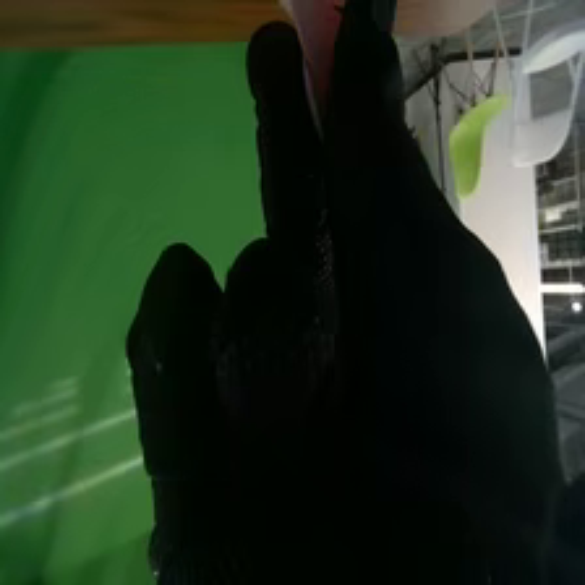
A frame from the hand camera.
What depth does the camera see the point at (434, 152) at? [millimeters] 2619
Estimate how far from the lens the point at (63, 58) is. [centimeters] 31.1
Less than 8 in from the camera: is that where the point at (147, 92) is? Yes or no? no
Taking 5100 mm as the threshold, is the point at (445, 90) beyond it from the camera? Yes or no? no
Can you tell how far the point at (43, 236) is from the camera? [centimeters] 32.8
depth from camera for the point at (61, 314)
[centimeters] 34.2
